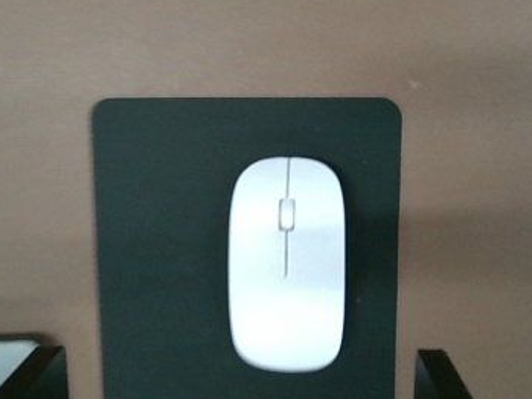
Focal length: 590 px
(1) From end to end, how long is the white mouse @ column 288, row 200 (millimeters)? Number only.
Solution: 111
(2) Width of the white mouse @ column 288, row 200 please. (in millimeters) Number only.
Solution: 55
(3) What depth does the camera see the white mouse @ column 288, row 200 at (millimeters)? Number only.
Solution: 285
